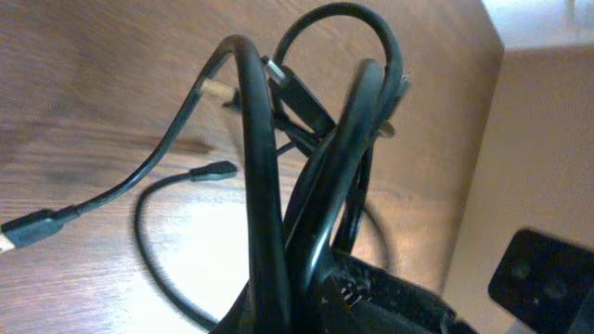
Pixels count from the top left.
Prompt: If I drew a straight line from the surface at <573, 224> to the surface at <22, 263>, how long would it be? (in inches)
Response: approximately 36.7 in

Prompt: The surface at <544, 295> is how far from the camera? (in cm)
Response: approximately 13.8 cm

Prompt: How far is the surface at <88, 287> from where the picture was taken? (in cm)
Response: approximately 20.6 cm

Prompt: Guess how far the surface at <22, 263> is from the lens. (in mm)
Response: approximately 178 mm

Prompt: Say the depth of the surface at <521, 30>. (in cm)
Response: approximately 68.2 cm

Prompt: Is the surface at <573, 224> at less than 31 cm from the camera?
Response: nope

